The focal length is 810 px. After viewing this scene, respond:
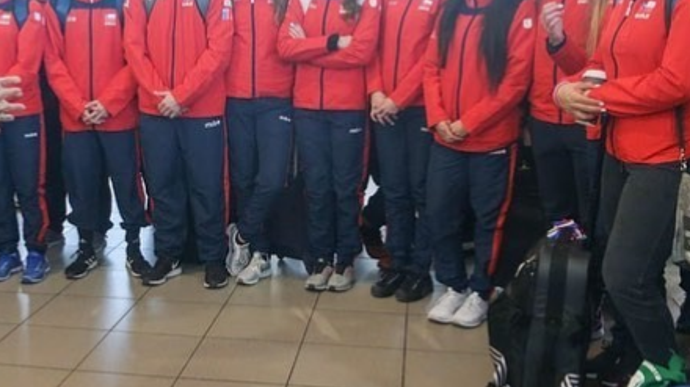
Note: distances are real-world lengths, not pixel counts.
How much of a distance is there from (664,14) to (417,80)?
1.31m

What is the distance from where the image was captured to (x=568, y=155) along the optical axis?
3.36 m

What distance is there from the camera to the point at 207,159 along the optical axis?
3.87 m

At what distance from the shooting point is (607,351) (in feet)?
9.40

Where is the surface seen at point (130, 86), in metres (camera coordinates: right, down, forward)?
(-1.04, -0.52, 3.82)

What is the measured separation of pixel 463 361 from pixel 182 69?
5.95ft

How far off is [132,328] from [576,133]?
1954 mm

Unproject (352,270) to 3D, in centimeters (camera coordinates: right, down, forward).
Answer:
(3, 38, 400)

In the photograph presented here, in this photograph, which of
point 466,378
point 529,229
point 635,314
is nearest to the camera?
point 635,314

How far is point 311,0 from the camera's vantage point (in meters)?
3.75

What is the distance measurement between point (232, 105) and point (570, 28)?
5.15ft

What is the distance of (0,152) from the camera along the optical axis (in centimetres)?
390

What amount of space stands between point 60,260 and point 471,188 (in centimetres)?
223

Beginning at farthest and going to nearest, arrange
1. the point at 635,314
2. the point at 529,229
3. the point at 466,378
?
the point at 529,229
the point at 466,378
the point at 635,314

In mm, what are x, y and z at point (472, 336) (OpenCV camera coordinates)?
(514, 587, 3429)

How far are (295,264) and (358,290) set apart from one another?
0.51 metres

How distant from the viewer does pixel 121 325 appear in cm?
340

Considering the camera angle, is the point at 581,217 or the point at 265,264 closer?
the point at 581,217

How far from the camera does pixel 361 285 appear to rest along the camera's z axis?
399 cm

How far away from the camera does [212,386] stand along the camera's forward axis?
287cm

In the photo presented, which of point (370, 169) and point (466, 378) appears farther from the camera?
point (370, 169)

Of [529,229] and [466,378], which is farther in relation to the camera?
[529,229]

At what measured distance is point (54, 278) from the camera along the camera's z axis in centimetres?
398
